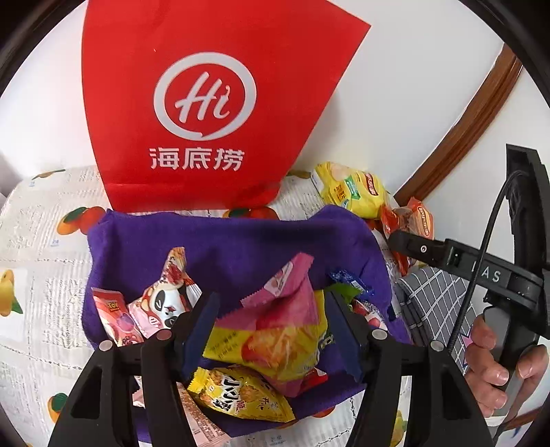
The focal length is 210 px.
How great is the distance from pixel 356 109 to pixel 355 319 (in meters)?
0.349

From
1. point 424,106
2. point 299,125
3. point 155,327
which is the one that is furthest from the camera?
point 424,106

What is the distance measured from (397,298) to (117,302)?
36.8 cm

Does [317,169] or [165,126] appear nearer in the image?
[165,126]

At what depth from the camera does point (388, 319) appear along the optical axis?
0.746 feet

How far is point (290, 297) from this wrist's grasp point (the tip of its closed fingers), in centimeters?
1.7

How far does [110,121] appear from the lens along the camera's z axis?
0.391 feet

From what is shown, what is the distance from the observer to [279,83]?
13.7 cm

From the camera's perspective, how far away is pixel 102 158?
148 millimetres

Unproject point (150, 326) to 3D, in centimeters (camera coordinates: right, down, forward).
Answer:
(-9.7, 7.0, 13.9)

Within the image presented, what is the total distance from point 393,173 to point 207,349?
22.13 inches

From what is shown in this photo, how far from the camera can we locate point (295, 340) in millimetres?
122

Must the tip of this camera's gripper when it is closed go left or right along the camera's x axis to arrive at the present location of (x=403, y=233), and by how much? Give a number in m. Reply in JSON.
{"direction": "right", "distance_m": 0.107}

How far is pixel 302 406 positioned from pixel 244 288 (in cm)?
13.6

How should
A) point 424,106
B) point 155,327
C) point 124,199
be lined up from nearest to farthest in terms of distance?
point 155,327 → point 124,199 → point 424,106

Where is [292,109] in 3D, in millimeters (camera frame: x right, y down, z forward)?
(19, -117, 164)

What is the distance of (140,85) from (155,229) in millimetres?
140

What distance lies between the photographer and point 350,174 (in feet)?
1.112

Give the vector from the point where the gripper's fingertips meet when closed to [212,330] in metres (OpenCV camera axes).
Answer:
(-0.040, 0.028, 0.000)

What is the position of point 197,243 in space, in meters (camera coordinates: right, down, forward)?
(-0.080, 0.005, 0.218)

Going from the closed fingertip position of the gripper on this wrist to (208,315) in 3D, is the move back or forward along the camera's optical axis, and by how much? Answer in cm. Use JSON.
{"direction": "back", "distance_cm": 3.5}

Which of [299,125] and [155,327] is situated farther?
[299,125]

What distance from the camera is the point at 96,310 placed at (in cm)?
12.3

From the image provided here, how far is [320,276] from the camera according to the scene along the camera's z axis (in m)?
0.259

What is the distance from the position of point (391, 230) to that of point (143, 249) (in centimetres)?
37.1

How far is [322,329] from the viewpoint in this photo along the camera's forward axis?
0.135 m

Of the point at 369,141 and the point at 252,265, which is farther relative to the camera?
the point at 369,141
